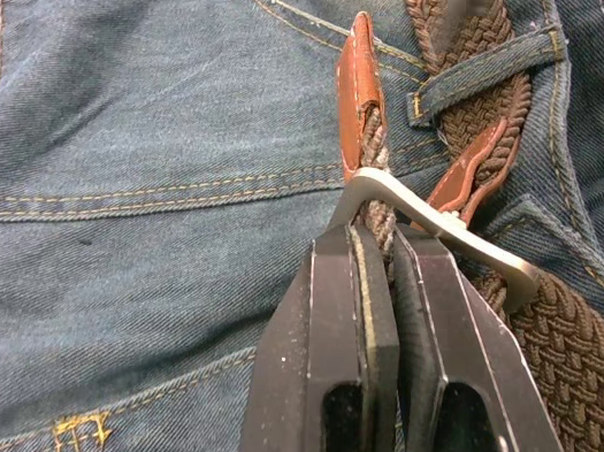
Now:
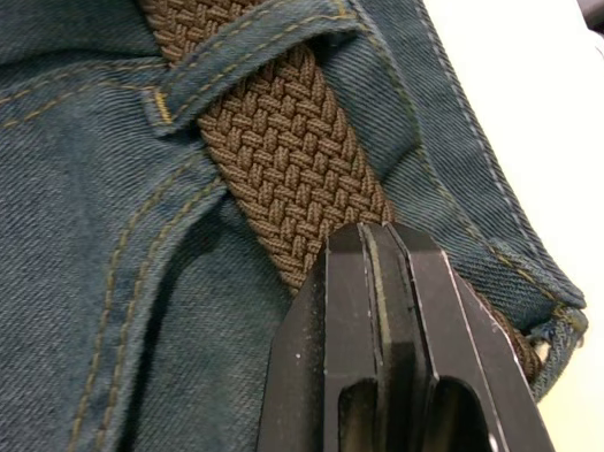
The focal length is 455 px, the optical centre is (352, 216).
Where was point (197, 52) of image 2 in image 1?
moved
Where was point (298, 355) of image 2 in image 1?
on the gripper
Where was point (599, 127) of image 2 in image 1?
out of view
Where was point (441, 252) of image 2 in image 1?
on the gripper
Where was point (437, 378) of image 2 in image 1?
on the gripper
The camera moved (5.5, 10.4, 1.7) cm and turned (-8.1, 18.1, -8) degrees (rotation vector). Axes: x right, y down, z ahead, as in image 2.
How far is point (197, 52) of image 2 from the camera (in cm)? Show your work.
Same point in image 1: it moved, so can't triangulate
Estimated depth ≈ 9.5 cm
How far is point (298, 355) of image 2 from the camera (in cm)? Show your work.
Same point in image 1: it moves with the camera, so can't triangulate
Estimated depth ≈ 6.0 cm
